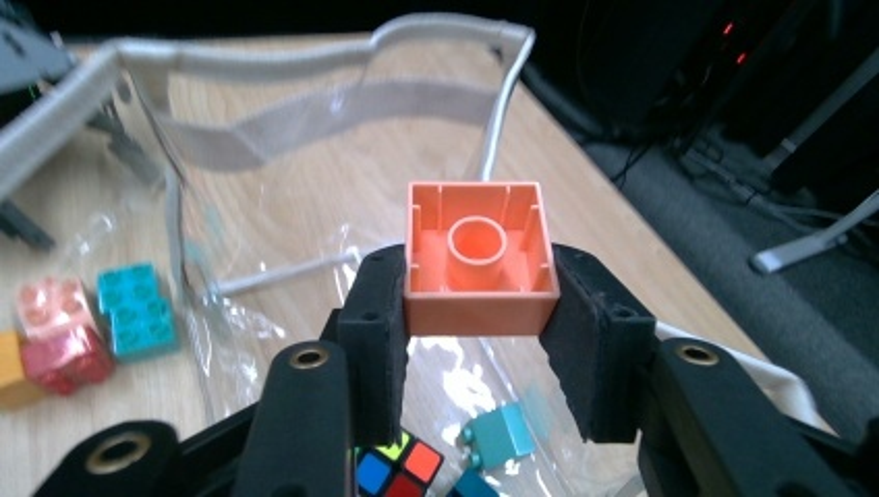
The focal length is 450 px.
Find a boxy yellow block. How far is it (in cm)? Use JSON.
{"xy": [25, 398], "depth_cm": 24.8}
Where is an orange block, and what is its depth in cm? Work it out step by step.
Pixel: (473, 228)
Endpoints: (481, 183), (481, 334)
Size in pixels = 334 - 183 = 151 px
True size ≈ 3.4 cm
Distance = focal length * true size / size in pixels = 450 * 3.4 / 151 = 10.1 cm
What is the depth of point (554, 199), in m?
0.457
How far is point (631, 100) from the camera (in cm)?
151.5
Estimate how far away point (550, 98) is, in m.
1.652
